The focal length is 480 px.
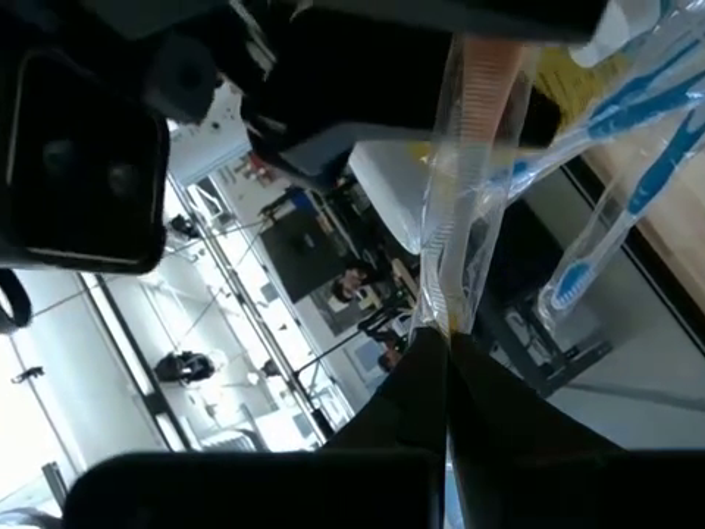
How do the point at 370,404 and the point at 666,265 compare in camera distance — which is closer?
the point at 370,404

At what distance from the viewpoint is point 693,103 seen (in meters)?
0.232

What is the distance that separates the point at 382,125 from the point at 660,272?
1.411 feet

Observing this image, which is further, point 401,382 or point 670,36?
point 670,36

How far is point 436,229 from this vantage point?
0.389 ft

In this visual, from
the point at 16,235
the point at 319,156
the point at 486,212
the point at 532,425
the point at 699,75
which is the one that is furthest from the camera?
the point at 699,75

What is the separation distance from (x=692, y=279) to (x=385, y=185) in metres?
0.308

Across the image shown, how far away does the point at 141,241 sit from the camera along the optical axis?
0.123 metres

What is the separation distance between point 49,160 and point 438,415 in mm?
91

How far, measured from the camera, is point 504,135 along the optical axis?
11.4 cm

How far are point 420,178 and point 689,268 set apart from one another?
0.919 feet

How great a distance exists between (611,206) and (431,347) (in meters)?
0.214

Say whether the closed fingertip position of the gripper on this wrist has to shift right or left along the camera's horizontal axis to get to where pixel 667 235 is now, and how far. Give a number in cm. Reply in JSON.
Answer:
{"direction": "right", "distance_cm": 26.5}

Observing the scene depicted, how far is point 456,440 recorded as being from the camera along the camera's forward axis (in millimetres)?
87

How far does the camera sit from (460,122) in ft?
0.373

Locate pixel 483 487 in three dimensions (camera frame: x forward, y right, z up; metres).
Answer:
(0.071, 0.020, -0.034)

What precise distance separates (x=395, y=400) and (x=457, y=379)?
0.017 meters

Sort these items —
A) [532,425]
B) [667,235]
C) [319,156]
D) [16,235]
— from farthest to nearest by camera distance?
1. [667,235]
2. [319,156]
3. [16,235]
4. [532,425]

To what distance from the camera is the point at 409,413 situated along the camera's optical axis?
6.7cm

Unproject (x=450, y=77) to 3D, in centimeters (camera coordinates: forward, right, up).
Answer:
(12.0, 2.5, 4.8)

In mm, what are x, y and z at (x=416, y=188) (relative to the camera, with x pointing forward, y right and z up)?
(317, 43, 51)

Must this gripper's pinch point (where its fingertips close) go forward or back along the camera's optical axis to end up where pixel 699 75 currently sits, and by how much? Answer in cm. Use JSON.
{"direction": "forward", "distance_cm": 12.4}

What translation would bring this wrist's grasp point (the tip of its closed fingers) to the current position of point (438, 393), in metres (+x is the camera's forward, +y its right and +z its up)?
(-0.034, -0.007, 0.000)

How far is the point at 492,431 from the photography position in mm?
65

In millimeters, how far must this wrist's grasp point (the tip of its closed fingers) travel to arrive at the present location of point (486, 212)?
36

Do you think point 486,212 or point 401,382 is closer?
point 401,382

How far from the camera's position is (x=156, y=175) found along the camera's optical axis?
12.6 centimetres
